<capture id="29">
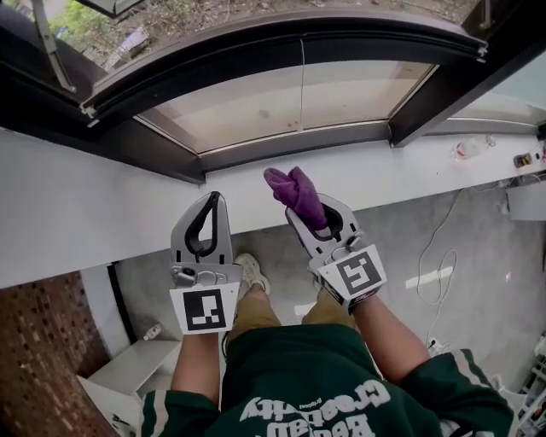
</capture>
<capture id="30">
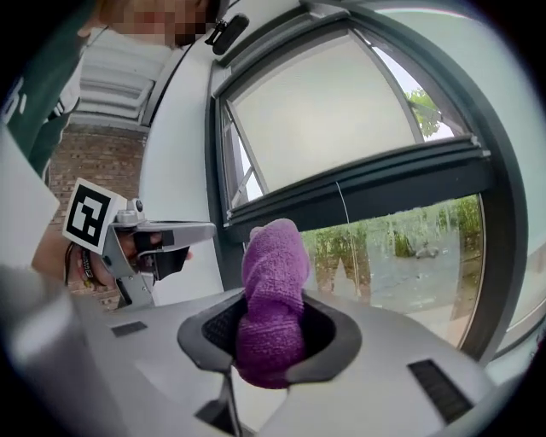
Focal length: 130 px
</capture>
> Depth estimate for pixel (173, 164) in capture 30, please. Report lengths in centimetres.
39.2 cm
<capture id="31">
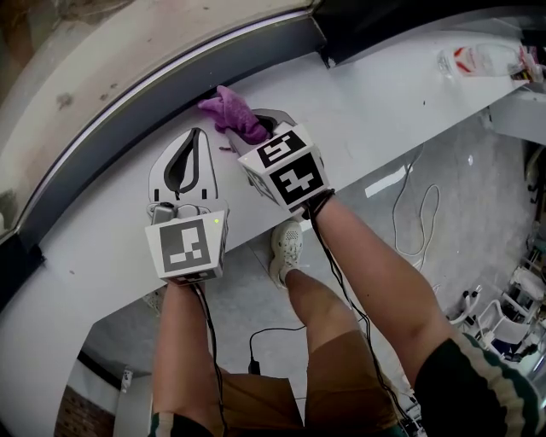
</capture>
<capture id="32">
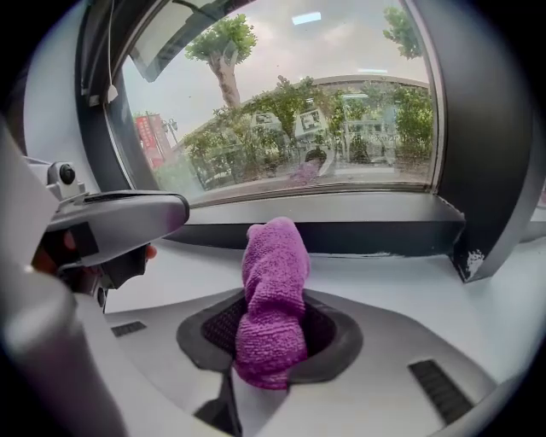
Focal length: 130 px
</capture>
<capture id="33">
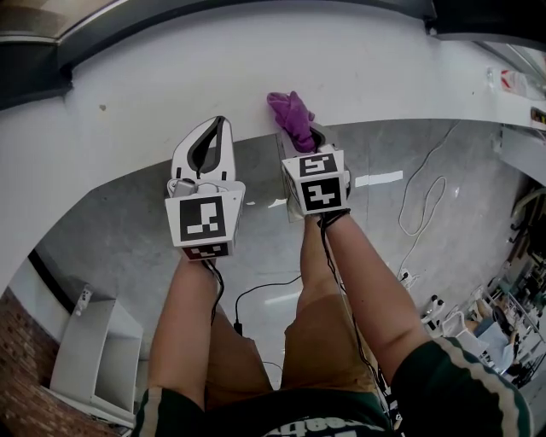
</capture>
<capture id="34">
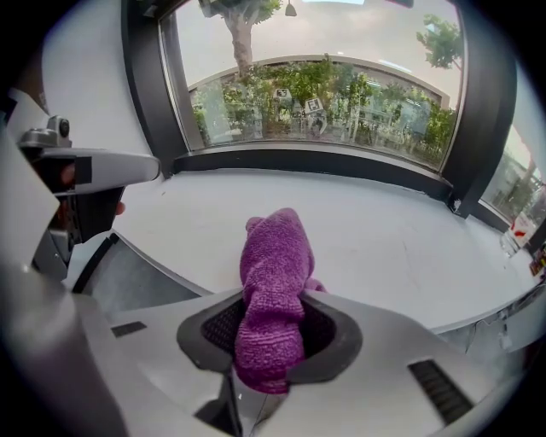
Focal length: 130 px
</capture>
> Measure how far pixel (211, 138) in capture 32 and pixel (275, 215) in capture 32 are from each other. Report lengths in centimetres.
19.9 cm
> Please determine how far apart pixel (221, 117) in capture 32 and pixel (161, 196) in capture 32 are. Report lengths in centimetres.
19.6 cm
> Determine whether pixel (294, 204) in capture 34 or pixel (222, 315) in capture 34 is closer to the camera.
pixel (222, 315) in capture 34
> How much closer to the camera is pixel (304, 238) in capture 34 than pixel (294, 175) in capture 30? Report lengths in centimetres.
48.1 cm
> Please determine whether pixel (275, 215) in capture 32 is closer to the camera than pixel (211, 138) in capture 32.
yes
